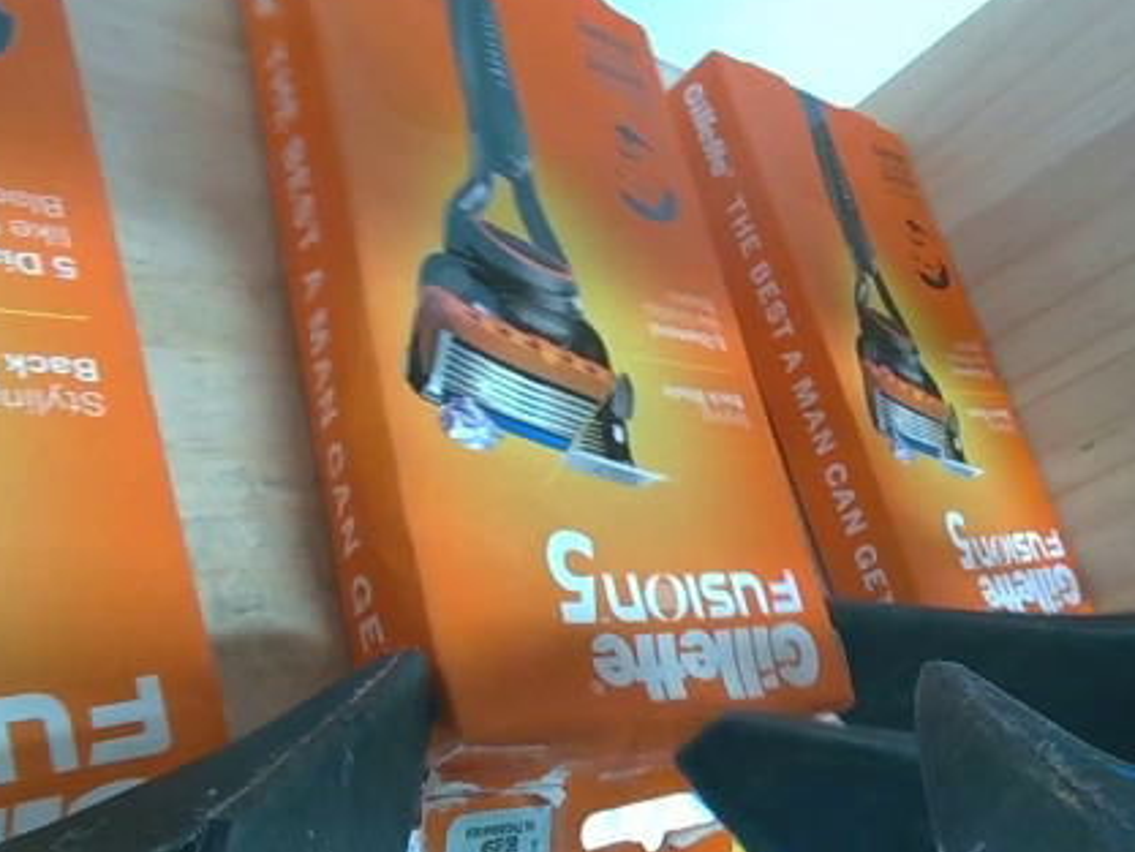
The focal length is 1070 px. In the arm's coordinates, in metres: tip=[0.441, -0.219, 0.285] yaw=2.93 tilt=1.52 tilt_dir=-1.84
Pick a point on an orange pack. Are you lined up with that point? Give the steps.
Orange pack: pixel (23, 662)
Where the gripper would land, going straight down: (584, 726)
Gap right in the image ≈ -0.072 m
Gap up in the image ≈ -0.017 m, after correcting for the viewing angle (in raw pixels, the point is above the landing spot)
Image right, in the arm's axes = (cos(yaw), sin(yaw)) = (cos(2.93), sin(2.93)) = (-0.978, 0.210)
Image up, in the arm's axes = (-sin(yaw), cos(yaw)) = (-0.210, -0.978)
Move = gap right × image right + gap up × image up = -0.072 × (-0.978, 0.210) + (-0.017) × (-0.210, -0.978) = (0.074, 0.002) m
Goal = tip + move = (0.441, -0.219) + (0.074, 0.002) = (0.515, -0.217) m
Length of the move = √(0.074² + 0.002²) = 0.074 m
Lined up (within 0.02 m)? 0.074 ≥ 0.02, so no
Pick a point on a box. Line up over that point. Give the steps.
Box: pixel (567, 518)
Where the gripper would land, going straight down: (584, 726)
Gap right in the image ≈ -0.009 m
Gap up in the image ≈ 0.033 m
Image right, in the arm's axes = (cos(yaw), sin(yaw)) = (cos(2.93), sin(2.93)) = (-0.978, 0.210)
Image up, in the arm's axes = (-sin(yaw), cos(yaw)) = (-0.210, -0.978)
Move = gap right × image right + gap up × image up = -0.009 × (-0.978, 0.210) + 0.033 × (-0.210, -0.978) = (0.002, -0.034) m
Goal = tip + move = (0.441, -0.219) + (0.002, -0.034) = (0.443, -0.253) m
Length of the move = √(0.002² + (-0.034)²) = 0.034 m
Lined up already (within 0.02 m)? 0.034 ≥ 0.02, so no
